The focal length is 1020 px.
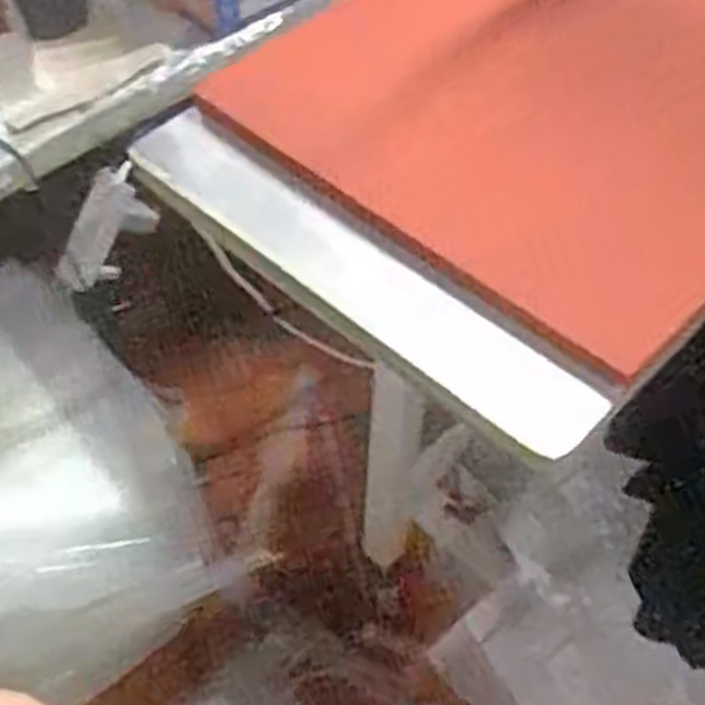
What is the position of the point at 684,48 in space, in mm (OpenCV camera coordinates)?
(288, -266, 892)

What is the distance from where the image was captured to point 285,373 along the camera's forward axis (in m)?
1.805

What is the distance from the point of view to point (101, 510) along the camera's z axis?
1.291m

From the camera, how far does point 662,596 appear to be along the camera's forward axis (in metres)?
0.850

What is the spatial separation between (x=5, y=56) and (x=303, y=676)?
94.6cm

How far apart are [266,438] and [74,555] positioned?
579 millimetres

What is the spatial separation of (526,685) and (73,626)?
52.5 cm

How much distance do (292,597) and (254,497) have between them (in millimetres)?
222

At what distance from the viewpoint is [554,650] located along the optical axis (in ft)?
3.409

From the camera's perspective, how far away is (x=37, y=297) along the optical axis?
1.326 metres

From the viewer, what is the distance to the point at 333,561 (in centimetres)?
155.3

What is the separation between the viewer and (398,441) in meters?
1.358

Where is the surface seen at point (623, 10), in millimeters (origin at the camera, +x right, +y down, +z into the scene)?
(231, -295, 872)

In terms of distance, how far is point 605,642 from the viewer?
1.028 metres

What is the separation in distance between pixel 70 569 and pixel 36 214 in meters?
0.440

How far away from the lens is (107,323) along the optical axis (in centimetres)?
133.9

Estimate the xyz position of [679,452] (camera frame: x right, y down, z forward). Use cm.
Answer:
(25.4, 7.6, 82.0)
